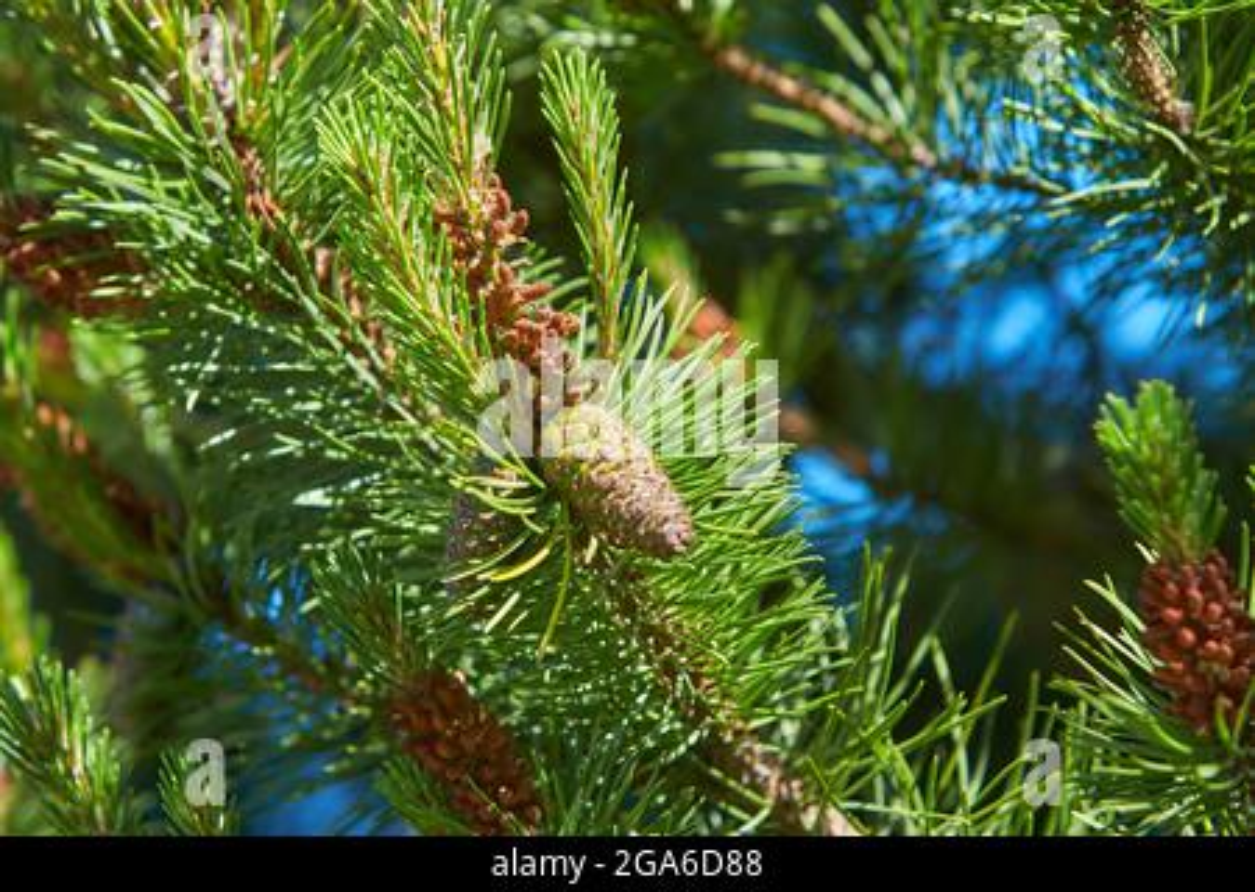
What's the physical length of the pine branch at (592, 182) in centimeters?

About 6.6 centimeters.

Determine whether the young green pine cone at (614, 483) is narrower than 3.4 centimeters. (Y/N)

Y.

what length is the young green pine cone at (614, 483)
I need it in centimeters.

About 4.0 centimeters.

How wide does the brown pollen cone cluster at (503, 280) measure in centimeters?

About 1.6 centimeters.

